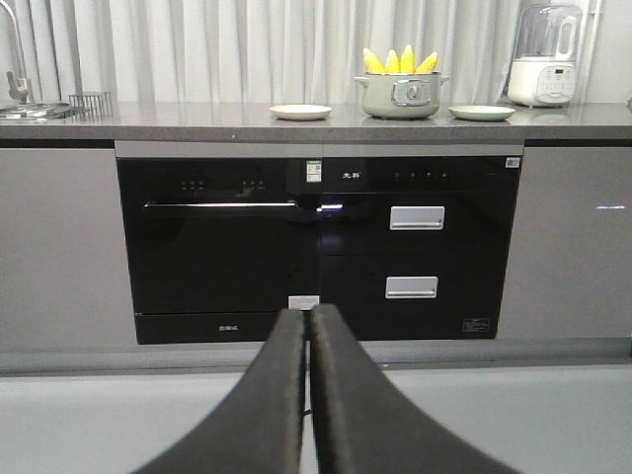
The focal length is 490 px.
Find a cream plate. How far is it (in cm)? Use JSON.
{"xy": [300, 113], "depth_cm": 145.6}
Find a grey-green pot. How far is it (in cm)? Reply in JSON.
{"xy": [401, 97], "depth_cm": 145.1}
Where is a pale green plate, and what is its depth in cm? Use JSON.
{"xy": [481, 113], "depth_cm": 145.8}
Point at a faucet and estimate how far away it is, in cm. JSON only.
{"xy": [18, 93], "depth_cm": 178.9}
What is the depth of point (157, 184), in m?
1.421
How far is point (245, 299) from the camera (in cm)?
155.8
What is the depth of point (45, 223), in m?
1.440
